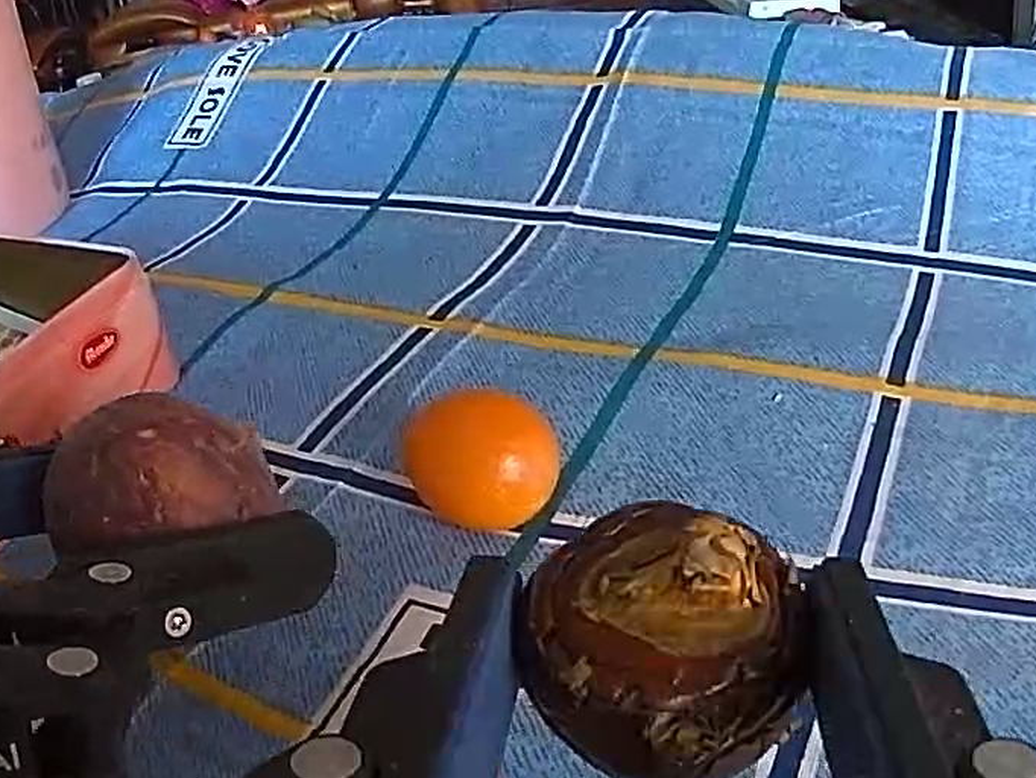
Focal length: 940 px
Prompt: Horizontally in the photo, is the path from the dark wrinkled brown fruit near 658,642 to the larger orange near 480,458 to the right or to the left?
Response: left

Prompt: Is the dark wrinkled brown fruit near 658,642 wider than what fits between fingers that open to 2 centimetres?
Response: yes

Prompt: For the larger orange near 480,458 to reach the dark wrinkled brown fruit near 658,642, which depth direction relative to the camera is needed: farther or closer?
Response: closer

